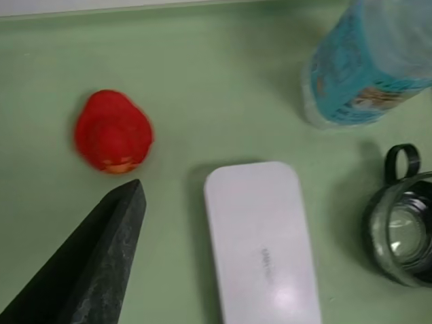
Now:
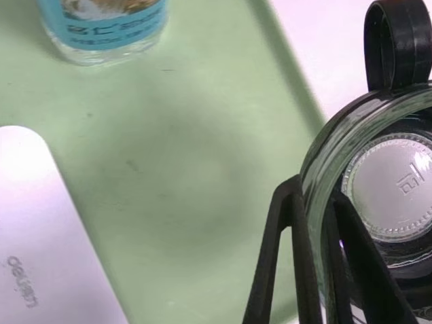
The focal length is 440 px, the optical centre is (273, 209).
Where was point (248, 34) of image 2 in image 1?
[429, 130]
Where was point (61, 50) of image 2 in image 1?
[308, 116]
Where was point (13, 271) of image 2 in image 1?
[264, 258]
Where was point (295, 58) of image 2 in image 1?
out of view
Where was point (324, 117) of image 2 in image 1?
out of view
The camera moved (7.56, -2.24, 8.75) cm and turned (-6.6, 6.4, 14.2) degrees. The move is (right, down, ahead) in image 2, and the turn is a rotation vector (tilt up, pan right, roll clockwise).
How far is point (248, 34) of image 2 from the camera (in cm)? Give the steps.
Same point in image 1: (429, 130)
Lens distortion: small
With the camera's turn undone = (429, 130) rotated by (6.6, -6.4, -14.2) degrees = (350, 50)
Shift in x = 350 - 248 = 102 px
Pixels from centre = 350 - 273 = 77 px
Depth = (focal length * move right - pixels from centre * move ahead) / shift = (440 * 7.56 - 77 * 8.75) / 102 = (3326.4 - 673.75) / 102 = 2652.65 / 102 = 26.0 cm
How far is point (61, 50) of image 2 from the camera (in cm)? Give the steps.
Same point in image 1: (308, 116)
Lens distortion: small
With the camera's turn undone = (308, 116) rotated by (6.6, -6.4, -14.2) degrees = (228, 62)
Shift in x = 228 - 61 = 167 px
Pixels from centre = 228 - 273 = -45 px
Depth = (focal length * move right - pixels from centre * move ahead) / shift = (440 * 7.56 - (-45) * 8.75) / 167 = (3326.4 - (-393.75)) / 167 = 3720.15 / 167 = 22.3 cm
